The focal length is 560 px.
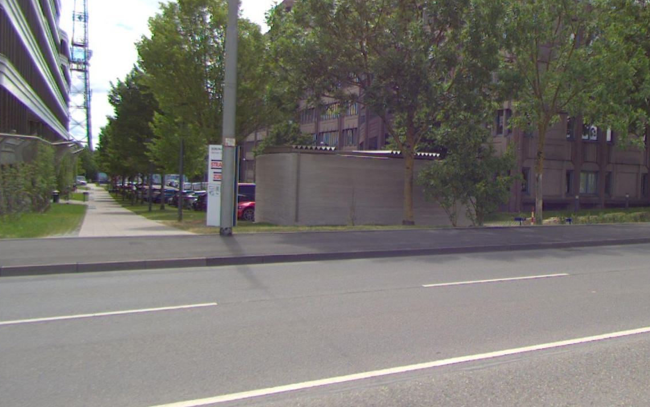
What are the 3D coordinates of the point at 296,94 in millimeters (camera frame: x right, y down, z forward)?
(-822, -3196, 17341)

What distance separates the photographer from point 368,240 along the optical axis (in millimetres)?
12461

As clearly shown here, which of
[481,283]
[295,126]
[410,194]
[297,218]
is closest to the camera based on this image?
[481,283]

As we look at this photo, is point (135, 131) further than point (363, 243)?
Yes

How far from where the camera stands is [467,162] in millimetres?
16861

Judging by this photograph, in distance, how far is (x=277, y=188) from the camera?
61.8 feet

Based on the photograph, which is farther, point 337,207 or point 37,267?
point 337,207

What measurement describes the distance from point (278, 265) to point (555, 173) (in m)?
30.3

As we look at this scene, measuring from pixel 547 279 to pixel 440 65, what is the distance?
868cm

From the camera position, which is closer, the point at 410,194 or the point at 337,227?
the point at 337,227

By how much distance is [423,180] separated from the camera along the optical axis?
1747 centimetres

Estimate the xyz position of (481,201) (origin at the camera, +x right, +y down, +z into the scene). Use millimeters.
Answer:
(5059, -56, 17667)

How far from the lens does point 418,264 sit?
33.4 feet

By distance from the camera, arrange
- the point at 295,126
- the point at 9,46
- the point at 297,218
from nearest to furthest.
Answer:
the point at 297,218 < the point at 9,46 < the point at 295,126

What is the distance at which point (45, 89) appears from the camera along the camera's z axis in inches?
2328

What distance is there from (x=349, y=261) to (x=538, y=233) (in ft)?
20.6

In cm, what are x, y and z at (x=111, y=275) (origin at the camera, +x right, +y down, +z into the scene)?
(-322, 104, 920)

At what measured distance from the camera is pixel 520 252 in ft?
38.8

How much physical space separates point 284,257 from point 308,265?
39.6 inches

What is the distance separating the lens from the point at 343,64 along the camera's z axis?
1449cm

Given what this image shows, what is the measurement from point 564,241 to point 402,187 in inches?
225

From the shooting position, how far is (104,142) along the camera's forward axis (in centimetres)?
5647

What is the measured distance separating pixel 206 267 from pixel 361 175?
953cm
